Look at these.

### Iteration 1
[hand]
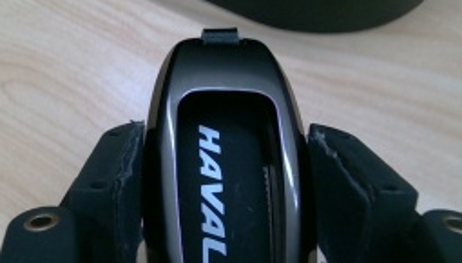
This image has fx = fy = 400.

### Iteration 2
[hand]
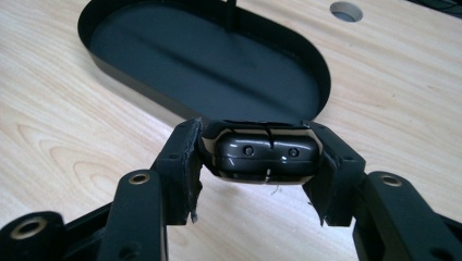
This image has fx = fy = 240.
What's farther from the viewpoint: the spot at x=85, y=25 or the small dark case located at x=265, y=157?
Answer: spot at x=85, y=25
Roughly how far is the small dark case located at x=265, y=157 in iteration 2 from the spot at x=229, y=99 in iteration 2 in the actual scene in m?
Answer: 0.186
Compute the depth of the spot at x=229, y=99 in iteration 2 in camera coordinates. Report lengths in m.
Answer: 0.260
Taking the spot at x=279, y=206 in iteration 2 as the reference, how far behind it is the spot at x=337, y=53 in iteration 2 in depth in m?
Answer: 0.099
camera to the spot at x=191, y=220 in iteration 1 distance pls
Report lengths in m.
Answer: 0.083
